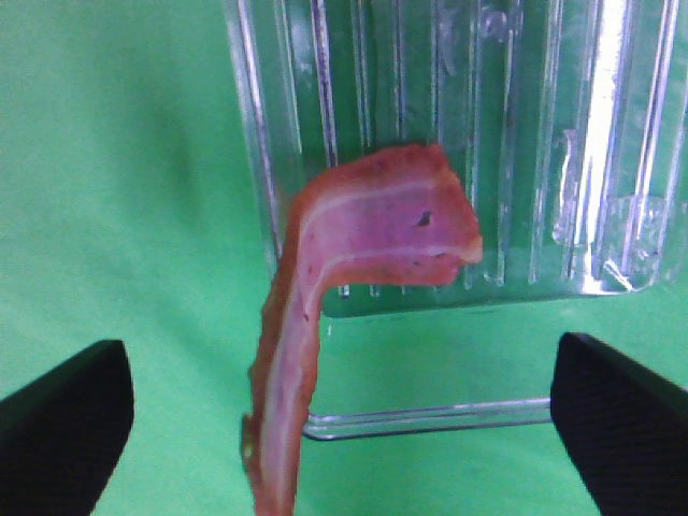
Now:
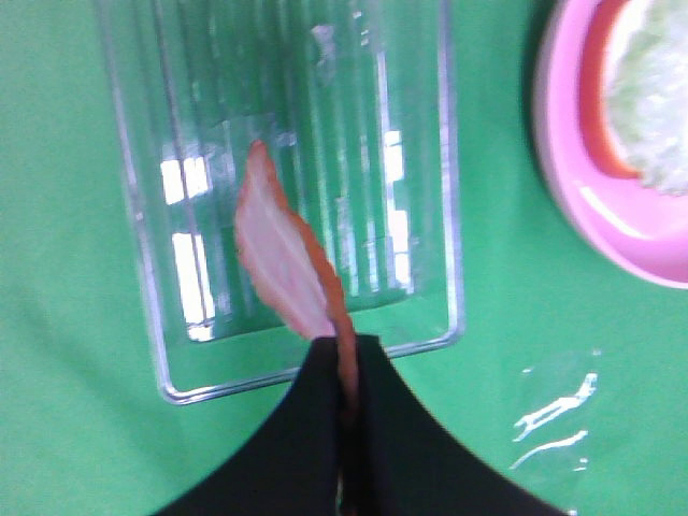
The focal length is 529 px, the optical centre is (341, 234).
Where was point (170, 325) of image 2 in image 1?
hidden
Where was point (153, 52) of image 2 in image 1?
out of view
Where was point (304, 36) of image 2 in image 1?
out of view
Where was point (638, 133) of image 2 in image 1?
out of view
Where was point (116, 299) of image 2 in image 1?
[227, 254]
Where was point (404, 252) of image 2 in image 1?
[658, 220]
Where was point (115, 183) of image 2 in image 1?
[229, 87]
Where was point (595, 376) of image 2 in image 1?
out of view
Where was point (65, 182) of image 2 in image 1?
[156, 81]
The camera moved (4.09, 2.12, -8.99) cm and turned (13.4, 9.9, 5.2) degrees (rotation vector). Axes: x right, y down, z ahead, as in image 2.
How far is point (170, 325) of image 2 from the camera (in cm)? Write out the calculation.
Match in image 1: hidden, so can't triangulate
Depth: about 26.1 cm
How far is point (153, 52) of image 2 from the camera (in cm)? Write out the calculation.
Match in image 1: out of view, so can't triangulate
Depth: about 23.6 cm
